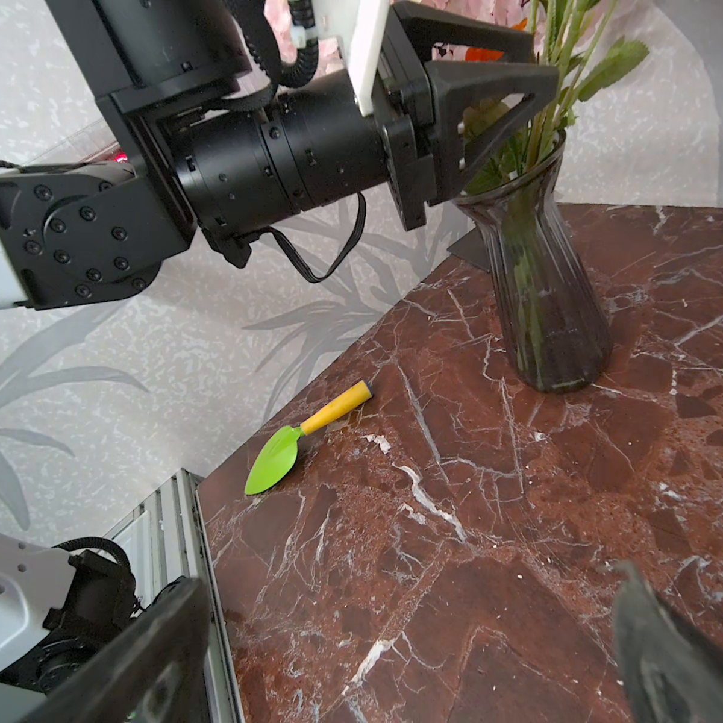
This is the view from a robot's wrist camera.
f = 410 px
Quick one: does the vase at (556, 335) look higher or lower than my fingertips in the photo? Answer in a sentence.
The vase at (556, 335) is higher in the photo.
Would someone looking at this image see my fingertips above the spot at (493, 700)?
Yes.
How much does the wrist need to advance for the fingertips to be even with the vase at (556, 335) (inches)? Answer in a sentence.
Along the gripper's pointing direction, the vase at (556, 335) lies ahead of the fingertips by 11.3 inches.
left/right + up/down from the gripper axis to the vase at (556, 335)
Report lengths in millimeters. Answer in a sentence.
The sideways and vertical offset from the gripper's axis to the vase at (556, 335) is 134 millimeters to the right and 58 millimeters down.
